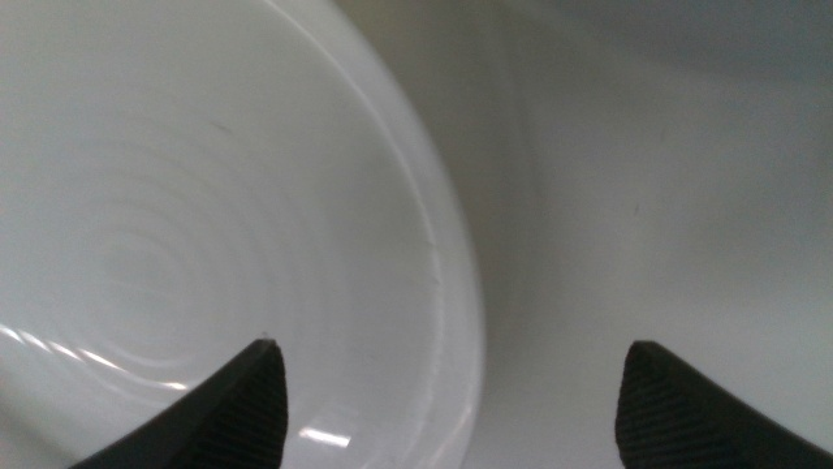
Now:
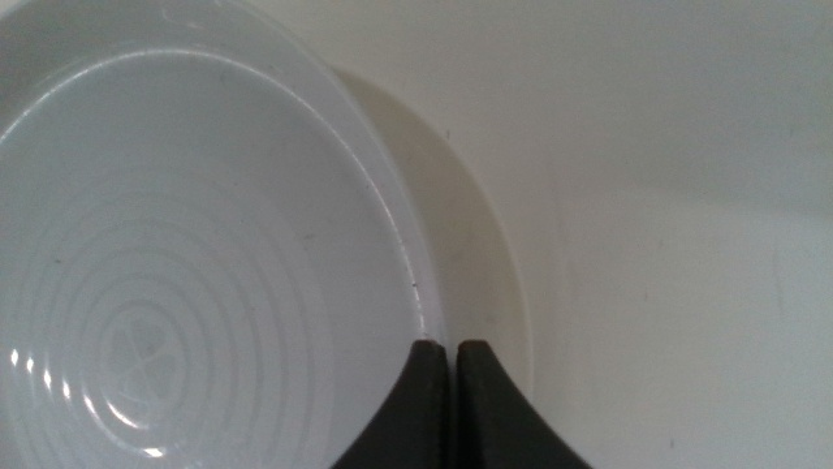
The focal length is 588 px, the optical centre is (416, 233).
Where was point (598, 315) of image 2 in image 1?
[570, 234]
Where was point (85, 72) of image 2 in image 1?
out of view
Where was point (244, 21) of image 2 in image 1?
out of view
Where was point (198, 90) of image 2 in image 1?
out of view
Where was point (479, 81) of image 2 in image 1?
out of view
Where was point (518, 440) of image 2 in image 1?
on the gripper
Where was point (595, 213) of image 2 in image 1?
[570, 101]
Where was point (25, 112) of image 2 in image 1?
out of view
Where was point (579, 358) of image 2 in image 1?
[547, 284]
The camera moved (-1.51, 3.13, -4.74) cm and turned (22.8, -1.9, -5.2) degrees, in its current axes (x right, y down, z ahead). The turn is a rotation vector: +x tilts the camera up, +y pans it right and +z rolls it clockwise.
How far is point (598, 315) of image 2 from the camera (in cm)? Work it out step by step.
In image 1: (570, 234)
Lens distortion: small
Corrected for the turn = (570, 234) rotated by (-22.8, 1.9, 5.2) degrees = (594, 499)
Parallax in y = 499 - 315 = 184 px
Pixels from centre = 499 - 233 = 266 px
Depth = (focal length * move down - pixels from centre * move ahead) / parallax = (588 * 3.13 - 266 * (-4.74)) / 184 = (1840.44 - (-1260.84)) / 184 = 3101.28 / 184 = 16.9 cm
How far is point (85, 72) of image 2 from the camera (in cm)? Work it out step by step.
In image 1: out of view, so can't triangulate
Estimated depth ~ 15.0 cm
